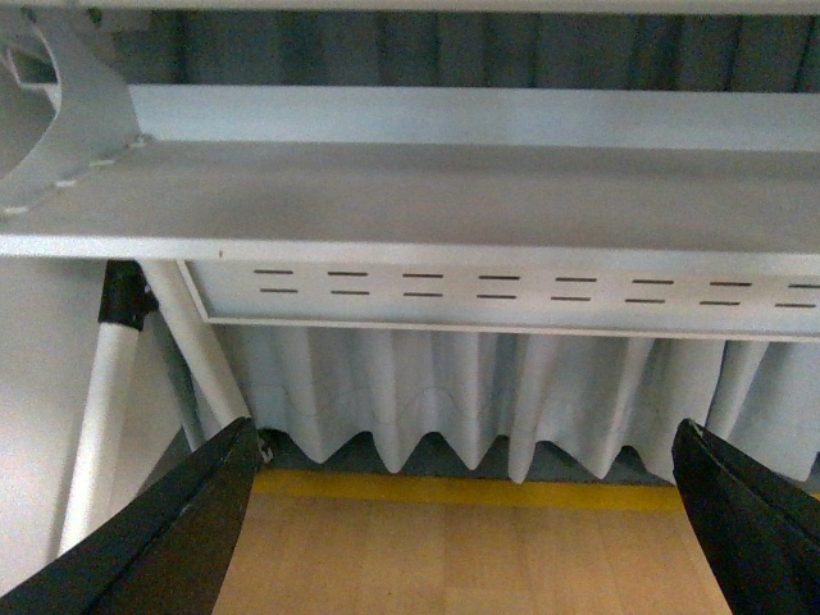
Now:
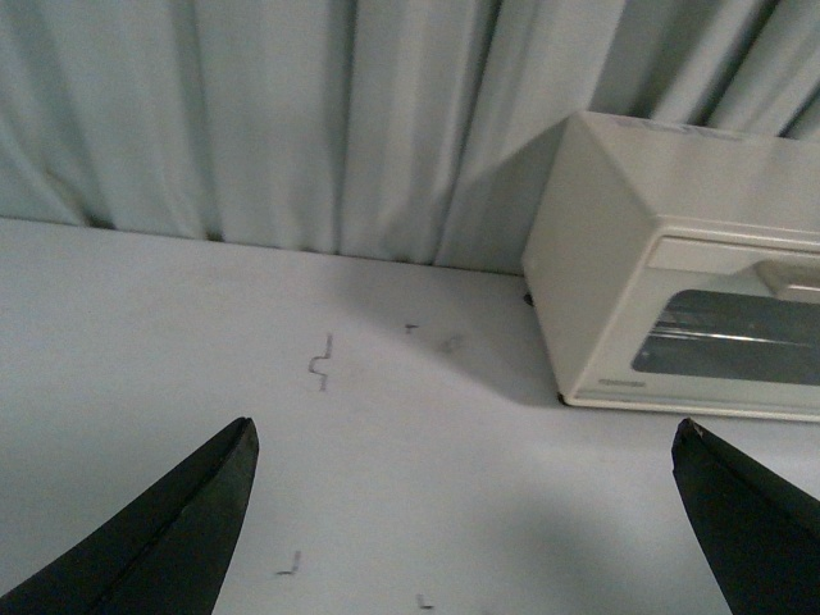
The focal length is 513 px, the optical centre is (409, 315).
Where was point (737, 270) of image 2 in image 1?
out of view
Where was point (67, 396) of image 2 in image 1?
hidden
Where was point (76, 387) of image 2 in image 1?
hidden
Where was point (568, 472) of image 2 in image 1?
hidden
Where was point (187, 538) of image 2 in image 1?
on the gripper
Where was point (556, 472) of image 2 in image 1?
hidden
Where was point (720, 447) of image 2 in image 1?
on the gripper
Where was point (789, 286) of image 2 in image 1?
out of view
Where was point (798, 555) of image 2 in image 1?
on the gripper
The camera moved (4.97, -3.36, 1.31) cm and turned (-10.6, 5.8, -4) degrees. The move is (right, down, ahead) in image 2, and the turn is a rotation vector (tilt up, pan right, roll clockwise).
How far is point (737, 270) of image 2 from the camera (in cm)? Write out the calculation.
In image 1: out of view, so can't triangulate
Depth ≈ 33.2 cm
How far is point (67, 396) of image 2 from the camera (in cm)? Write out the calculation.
In image 1: hidden, so can't triangulate
Depth ≈ 39.7 cm
